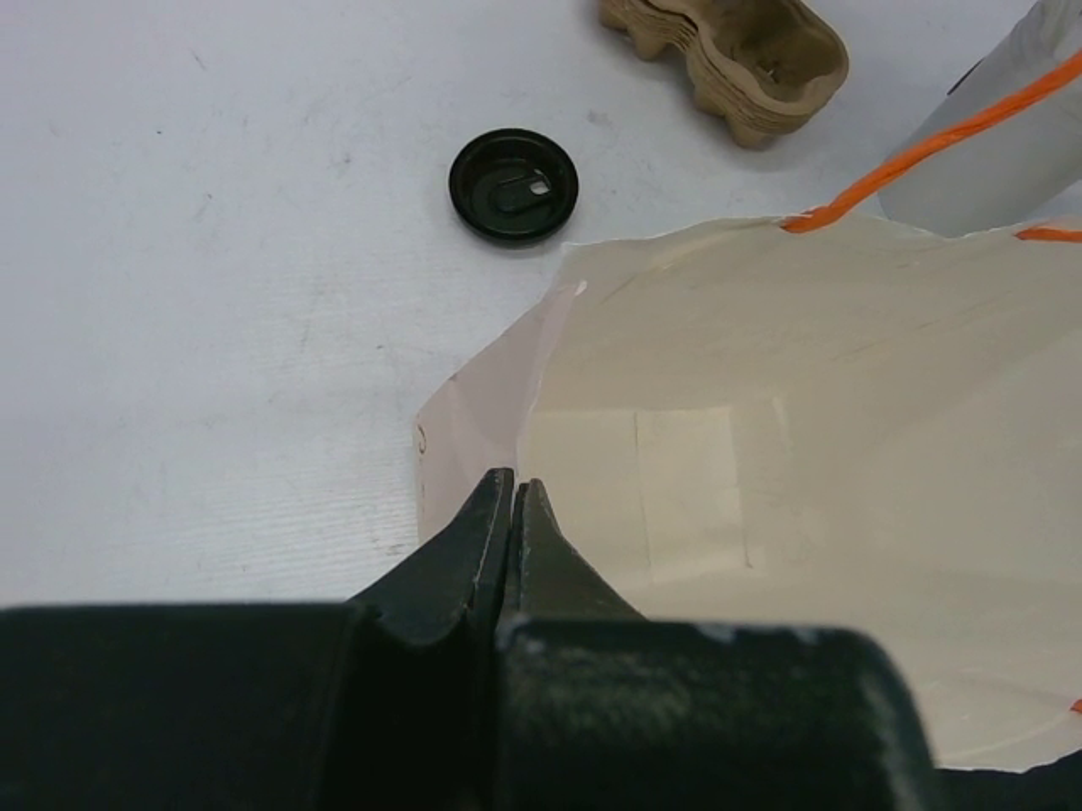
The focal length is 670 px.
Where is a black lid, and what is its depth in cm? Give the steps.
Position in the image: (513, 178)
Edges: (450, 186), (577, 186)
Size in pixels = 577 − 450 = 127 px
True size ≈ 8.9 cm
Distance from the camera = focal length × true size / size in pixels = 670 × 8.9 / 127 = 47.0 cm
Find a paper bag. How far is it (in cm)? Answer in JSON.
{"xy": [775, 426], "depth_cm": 38.5}
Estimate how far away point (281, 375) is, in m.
0.417
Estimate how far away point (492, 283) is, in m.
0.460
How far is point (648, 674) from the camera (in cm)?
3.1
